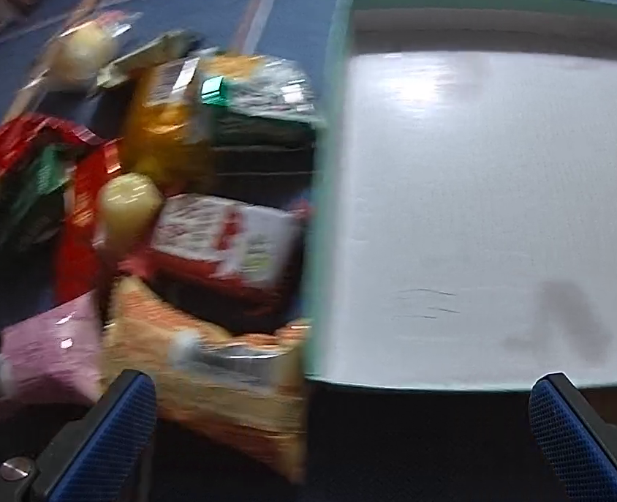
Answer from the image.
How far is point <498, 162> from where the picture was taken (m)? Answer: 0.210 m
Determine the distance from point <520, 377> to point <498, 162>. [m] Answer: 0.107 m
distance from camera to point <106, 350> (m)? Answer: 0.167 m
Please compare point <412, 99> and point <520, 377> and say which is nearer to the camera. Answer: point <520, 377>
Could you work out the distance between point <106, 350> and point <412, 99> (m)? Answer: 0.202 m
